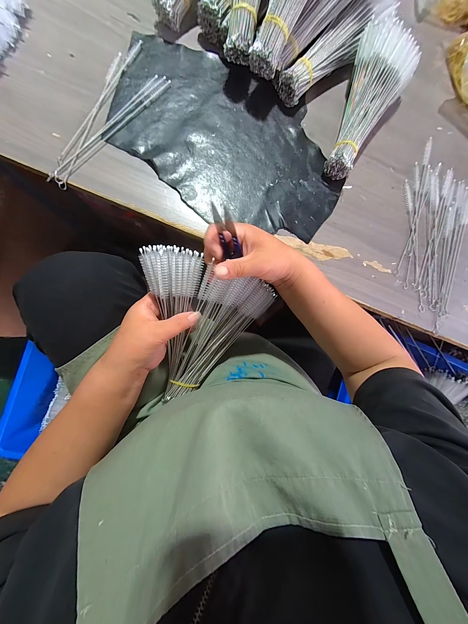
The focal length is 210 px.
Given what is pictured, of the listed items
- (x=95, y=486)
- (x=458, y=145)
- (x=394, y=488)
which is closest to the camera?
(x=394, y=488)

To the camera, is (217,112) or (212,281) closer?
(212,281)

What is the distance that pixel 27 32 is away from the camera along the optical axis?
31.6 cm

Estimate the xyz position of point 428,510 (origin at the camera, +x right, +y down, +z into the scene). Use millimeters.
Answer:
(128, 131, 139)

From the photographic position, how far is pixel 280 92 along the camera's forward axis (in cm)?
35.1

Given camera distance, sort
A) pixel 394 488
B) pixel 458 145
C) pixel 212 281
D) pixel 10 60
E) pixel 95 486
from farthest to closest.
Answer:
pixel 458 145
pixel 10 60
pixel 212 281
pixel 95 486
pixel 394 488

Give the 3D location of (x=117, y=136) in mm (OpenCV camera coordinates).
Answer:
(-179, -268, 322)

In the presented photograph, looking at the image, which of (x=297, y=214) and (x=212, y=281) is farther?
(x=297, y=214)

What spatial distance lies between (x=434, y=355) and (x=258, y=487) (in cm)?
61.7

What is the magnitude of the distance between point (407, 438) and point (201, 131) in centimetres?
47.5

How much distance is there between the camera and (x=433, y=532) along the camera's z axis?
0.131 meters

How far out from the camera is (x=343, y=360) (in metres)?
0.307

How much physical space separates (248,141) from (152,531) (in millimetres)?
484

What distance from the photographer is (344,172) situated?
343 millimetres

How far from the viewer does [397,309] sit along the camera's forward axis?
1.198 feet

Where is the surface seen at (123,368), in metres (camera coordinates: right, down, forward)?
(-0.127, 0.065, 0.243)

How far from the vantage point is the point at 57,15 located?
32.4 cm

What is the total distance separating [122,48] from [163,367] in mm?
500

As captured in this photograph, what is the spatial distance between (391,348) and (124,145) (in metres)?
0.487

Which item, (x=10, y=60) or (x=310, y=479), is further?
(x=10, y=60)

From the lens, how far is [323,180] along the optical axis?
1.187 ft

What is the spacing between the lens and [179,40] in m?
0.347

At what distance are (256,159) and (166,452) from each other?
419 mm
